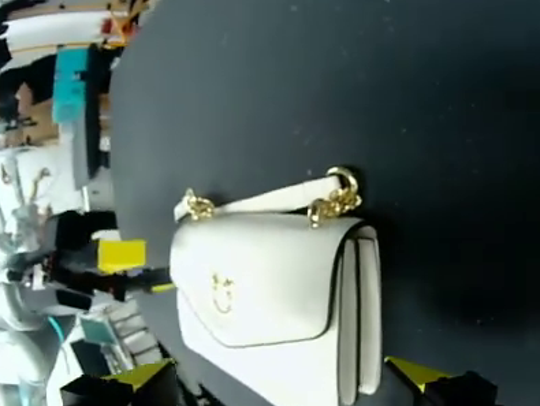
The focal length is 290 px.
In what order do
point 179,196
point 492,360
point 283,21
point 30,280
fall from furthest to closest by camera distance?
point 179,196, point 30,280, point 283,21, point 492,360

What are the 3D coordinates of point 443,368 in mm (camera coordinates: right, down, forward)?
(106, 95, 131)

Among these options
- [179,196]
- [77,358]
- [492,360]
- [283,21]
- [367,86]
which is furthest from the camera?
[77,358]

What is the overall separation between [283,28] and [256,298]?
0.21 m

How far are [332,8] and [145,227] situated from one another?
472mm

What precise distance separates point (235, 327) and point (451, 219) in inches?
6.17

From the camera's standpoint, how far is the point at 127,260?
8.61 inches

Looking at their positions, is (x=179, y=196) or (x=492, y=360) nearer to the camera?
(x=492, y=360)

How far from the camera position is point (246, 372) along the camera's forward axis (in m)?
0.20

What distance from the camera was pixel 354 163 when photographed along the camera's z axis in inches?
6.89

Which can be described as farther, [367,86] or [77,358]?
[77,358]

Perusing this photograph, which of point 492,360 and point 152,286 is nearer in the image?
point 492,360

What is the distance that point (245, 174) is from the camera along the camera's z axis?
10.18 inches

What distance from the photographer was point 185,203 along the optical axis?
29.6 centimetres

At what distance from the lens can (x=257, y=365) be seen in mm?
184

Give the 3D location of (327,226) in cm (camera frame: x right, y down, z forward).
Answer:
(3.1, 1.2, 15.4)

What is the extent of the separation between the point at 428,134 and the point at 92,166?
136.7 centimetres

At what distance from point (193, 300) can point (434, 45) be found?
258mm

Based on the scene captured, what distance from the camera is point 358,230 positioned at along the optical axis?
0.15 meters

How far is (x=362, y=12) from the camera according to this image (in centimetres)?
15.4

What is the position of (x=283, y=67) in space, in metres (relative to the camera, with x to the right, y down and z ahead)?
(0.010, -0.107, 0.210)

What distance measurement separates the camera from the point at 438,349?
0.443ft

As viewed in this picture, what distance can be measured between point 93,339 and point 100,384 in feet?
6.74
